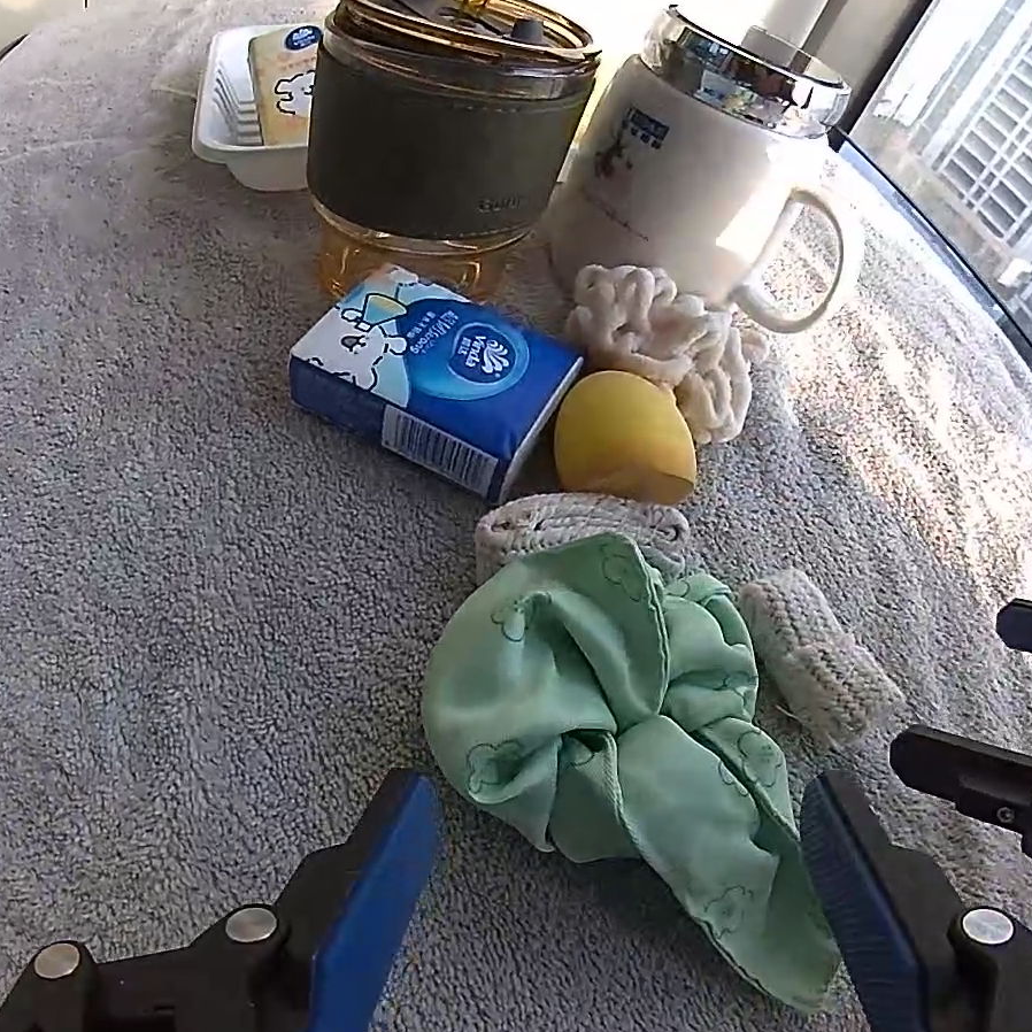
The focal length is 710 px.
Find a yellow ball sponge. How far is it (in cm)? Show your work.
Location: (623, 437)
Edge pixels: (555, 424), (693, 444)
Span in pixels = sqrt((693 - 555)^2 + (444 - 424)^2) = 139 px
Real span ≈ 3.8 cm
Distance = focal length * real span / span in pixels = 710 * 3.8 / 139 = 19.4 cm
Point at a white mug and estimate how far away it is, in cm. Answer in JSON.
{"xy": [680, 187], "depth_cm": 21.2}
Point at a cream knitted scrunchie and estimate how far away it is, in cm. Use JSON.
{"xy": [630, 317], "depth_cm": 20.7}
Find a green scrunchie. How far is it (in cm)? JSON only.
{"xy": [592, 685], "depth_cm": 14.6}
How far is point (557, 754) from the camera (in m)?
0.137
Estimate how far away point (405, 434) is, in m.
0.189
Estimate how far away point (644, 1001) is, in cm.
15.1
